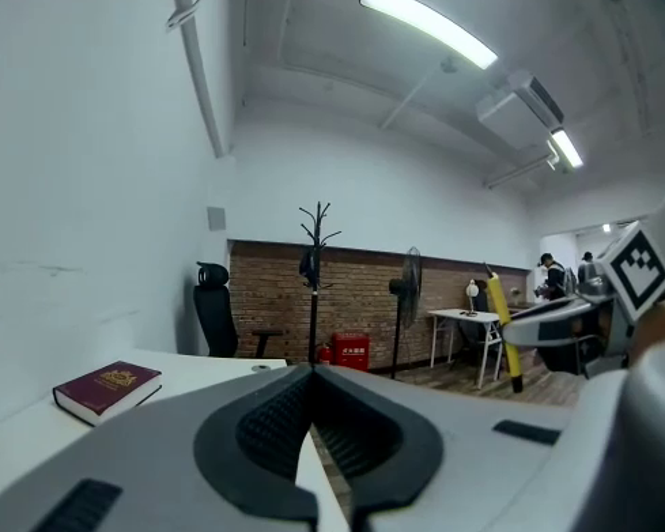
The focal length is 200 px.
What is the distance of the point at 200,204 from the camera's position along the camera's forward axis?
1357mm

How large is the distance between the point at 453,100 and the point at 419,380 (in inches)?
136.82

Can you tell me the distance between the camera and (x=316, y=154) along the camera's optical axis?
83.40 inches

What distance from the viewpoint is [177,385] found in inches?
16.96

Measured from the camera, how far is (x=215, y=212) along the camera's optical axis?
5.143ft

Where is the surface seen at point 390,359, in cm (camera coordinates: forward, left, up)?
(242.6, -74.5, -117.2)

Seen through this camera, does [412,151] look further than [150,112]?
Yes

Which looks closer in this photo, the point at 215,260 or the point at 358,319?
the point at 215,260

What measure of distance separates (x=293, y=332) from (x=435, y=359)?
2.087m

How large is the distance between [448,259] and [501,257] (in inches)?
57.32

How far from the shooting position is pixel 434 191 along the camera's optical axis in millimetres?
2682

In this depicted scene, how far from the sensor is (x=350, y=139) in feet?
7.513

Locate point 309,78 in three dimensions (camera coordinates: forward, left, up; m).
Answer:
(1.763, 0.205, 2.058)

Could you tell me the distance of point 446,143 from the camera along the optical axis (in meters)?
2.731

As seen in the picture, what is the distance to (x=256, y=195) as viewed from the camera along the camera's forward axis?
1.866m

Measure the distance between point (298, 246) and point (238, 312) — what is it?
0.914m

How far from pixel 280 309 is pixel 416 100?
3014 mm

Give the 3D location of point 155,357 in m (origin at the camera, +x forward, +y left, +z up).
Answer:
(0.554, 0.634, -0.340)

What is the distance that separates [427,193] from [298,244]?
192.0 centimetres

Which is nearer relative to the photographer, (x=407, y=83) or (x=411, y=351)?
(x=407, y=83)

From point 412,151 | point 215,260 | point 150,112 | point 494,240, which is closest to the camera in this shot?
point 150,112

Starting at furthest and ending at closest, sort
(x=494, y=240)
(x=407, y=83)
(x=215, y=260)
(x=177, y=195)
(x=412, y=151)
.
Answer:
(x=494, y=240), (x=412, y=151), (x=407, y=83), (x=215, y=260), (x=177, y=195)

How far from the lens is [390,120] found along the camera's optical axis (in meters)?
2.277
